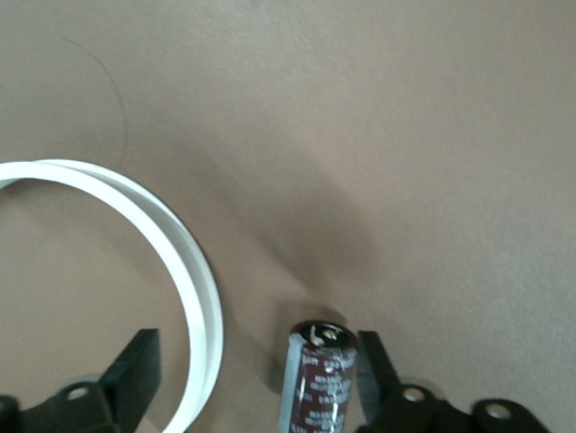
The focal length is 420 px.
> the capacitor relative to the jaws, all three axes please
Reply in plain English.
Measured from the fingertips in the gripper frame, the capacitor lies 2.5 centimeters right, 1.3 centimeters down and 0.6 centimeters forward.
